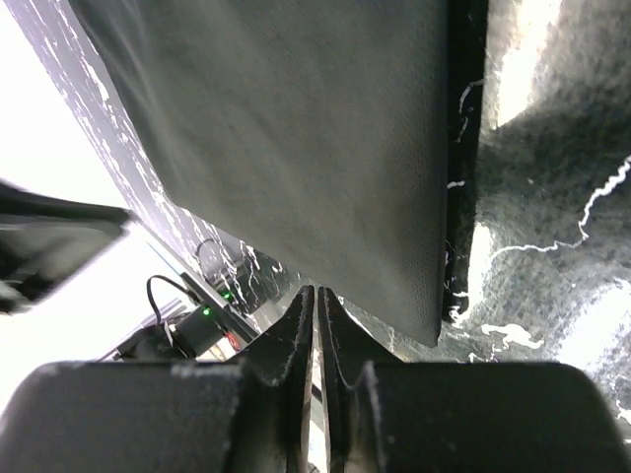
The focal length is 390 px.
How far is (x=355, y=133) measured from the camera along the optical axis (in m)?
0.134

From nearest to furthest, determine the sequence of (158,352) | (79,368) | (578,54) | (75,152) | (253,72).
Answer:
1. (79,368)
2. (578,54)
3. (253,72)
4. (158,352)
5. (75,152)

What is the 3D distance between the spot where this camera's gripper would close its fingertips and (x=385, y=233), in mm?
36

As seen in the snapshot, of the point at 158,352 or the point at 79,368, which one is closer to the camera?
the point at 79,368

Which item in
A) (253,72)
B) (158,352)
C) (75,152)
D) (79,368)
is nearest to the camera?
(79,368)

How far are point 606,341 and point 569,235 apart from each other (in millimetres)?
39

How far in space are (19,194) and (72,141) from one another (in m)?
0.403

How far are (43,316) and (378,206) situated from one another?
0.848 metres

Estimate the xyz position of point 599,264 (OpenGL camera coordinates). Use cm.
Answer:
(7.5, -0.6, -10.3)

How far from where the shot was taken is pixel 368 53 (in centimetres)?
11.2

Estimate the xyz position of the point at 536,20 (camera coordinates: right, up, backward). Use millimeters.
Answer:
(46, 47, -81)

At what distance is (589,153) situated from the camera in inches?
3.52

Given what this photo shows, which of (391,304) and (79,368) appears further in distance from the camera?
(391,304)

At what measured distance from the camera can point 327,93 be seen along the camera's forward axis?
13.3 cm

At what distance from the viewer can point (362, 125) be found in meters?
0.130

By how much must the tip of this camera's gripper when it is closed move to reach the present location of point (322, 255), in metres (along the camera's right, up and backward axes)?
(0.004, 0.012, -0.054)

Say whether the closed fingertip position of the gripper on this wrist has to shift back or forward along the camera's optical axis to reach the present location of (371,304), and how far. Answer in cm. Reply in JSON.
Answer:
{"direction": "forward", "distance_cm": 4.8}

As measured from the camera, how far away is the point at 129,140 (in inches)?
15.95

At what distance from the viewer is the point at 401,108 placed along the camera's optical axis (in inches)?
4.53

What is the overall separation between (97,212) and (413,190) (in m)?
0.239

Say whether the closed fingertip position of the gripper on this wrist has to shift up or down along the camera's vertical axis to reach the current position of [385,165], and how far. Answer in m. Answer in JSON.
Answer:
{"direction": "up", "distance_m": 0.045}

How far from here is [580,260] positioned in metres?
0.106

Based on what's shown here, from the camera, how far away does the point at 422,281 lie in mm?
156

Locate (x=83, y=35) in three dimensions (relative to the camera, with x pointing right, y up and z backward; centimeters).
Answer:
(-19.5, 16.9, -31.6)

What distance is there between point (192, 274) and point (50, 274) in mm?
350

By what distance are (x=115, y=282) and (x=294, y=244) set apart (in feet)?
2.431

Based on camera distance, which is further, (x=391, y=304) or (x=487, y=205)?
(x=391, y=304)
